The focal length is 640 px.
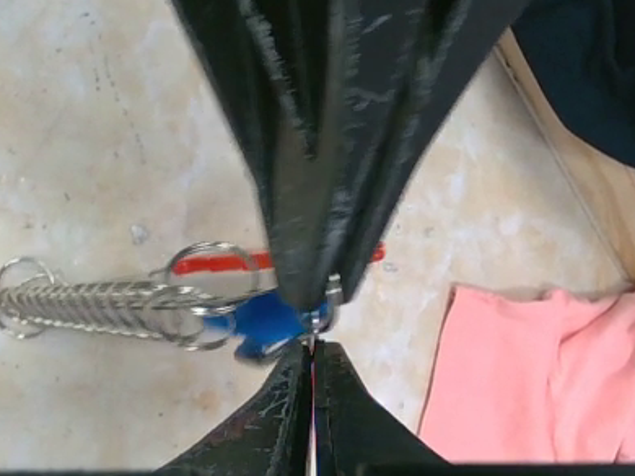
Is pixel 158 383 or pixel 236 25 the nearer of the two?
pixel 236 25

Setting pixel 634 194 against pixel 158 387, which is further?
pixel 634 194

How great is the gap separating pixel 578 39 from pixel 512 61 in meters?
0.050

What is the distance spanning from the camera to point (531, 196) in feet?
1.443

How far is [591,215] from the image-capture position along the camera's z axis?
47.2cm

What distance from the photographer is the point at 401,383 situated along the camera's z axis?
36.3 centimetres

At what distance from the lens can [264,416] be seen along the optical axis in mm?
96

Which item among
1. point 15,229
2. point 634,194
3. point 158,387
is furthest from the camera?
point 634,194

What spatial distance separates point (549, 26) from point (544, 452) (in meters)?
0.268

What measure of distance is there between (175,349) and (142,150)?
0.091 m

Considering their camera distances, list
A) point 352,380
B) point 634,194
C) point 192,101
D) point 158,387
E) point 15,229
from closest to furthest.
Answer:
1. point 352,380
2. point 15,229
3. point 158,387
4. point 192,101
5. point 634,194

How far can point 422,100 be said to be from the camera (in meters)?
0.109

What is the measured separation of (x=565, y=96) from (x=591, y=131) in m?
0.026

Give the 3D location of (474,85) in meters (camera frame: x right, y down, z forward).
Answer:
(0.102, -0.098, 0.416)

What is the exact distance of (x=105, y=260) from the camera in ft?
0.910

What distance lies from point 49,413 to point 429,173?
245 millimetres

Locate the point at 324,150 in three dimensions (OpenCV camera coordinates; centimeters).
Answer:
(0.1, -1.5, 11.4)

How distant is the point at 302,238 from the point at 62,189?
0.178 m

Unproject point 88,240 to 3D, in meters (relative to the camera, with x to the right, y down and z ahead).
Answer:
(-0.097, 0.001, 0.274)

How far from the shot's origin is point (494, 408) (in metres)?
0.394

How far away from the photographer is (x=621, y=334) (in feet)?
1.447

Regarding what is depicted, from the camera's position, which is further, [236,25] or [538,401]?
[538,401]

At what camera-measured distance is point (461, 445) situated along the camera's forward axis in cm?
38.1
